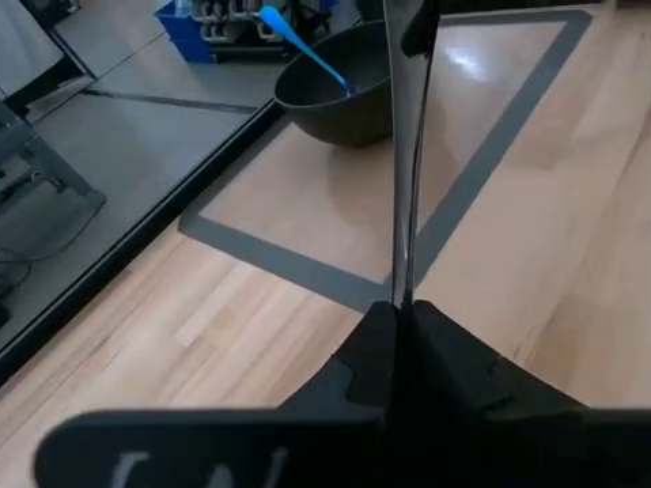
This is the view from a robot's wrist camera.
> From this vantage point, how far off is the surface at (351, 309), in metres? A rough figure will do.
I'd say 0.31 meters.
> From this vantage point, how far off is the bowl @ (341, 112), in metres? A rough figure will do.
I'd say 0.38 meters.
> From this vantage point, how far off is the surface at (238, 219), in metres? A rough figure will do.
I'd say 0.44 meters.
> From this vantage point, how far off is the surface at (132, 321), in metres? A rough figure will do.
I'd say 0.40 meters.
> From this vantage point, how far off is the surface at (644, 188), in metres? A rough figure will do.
I'd say 0.28 meters.
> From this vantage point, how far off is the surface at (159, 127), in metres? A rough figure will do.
I'd say 2.97 meters.
